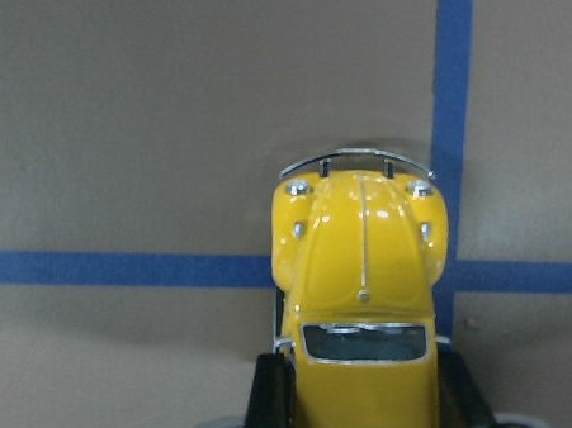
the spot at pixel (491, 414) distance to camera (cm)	12.6
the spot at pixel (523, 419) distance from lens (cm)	18.0
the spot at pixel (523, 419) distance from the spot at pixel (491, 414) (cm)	6.5
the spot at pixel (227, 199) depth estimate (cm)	17.4
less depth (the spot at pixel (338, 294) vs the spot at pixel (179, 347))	spot at pixel (338, 294)
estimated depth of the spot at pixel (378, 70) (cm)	17.0
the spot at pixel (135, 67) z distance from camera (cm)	16.8
